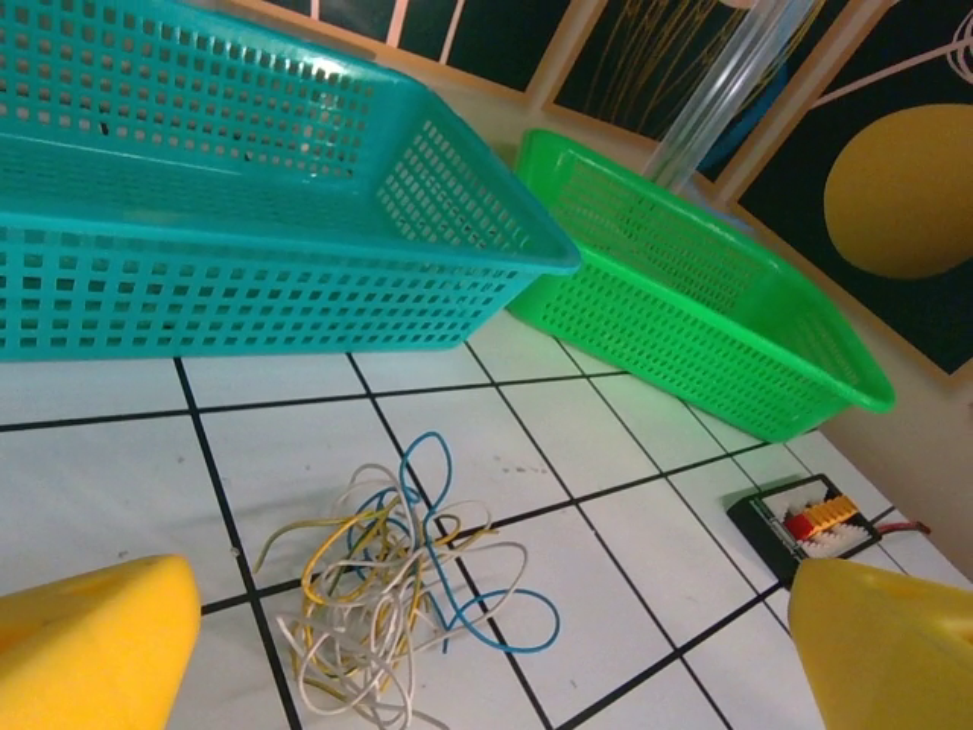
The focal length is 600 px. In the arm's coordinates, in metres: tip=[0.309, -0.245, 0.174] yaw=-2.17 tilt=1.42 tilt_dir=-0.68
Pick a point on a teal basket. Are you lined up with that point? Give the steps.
Teal basket: pixel (228, 198)
Where the gripper would land, going straight down: below the picture
Gap right in the picture ≈ -0.134 m
Gap up in the picture ≈ 0.365 m
Picture right, in the arm's axes = (cos(yaw), sin(yaw)) = (cos(-2.17), sin(-2.17)) = (-0.564, -0.826)
Picture up, in the arm's axes = (-sin(yaw), cos(yaw)) = (0.826, -0.564)
Move = gap right · picture right + gap up · picture up = -0.134 · (-0.564, -0.826) + 0.365 · (0.826, -0.564) = (0.377, -0.095) m
New position = tip + move = (0.309, -0.245) + (0.377, -0.095) = (0.686, -0.340) m
Length of the move = √(0.377² + (-0.095)²) = 0.389 m
Lined up (within 0.02 m)? 0.389 ≥ 0.02, so no
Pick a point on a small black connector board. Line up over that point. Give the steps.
Small black connector board: pixel (814, 525)
Where the gripper would land, going straight down: below the picture
Gap right in the picture ≈ 0.330 m
Gap up in the picture ≈ 0.226 m
Picture right, in the arm's axes = (cos(yaw), sin(yaw)) = (cos(-2.17), sin(-2.17)) = (-0.564, -0.826)
Picture up, in the arm's axes = (-sin(yaw), cos(yaw)) = (0.826, -0.564)
Move = gap right · picture right + gap up · picture up = 0.330 · (-0.564, -0.826) + 0.226 · (0.826, -0.564) = (0.001, -0.400) m
New position = tip + move = (0.309, -0.245) + (0.001, -0.400) = (0.310, -0.645) m
Length of the move = √(0.001² + (-0.400)²) = 0.400 m
Already lined up (within 0.02 m)? 0.400 ≥ 0.02, so no
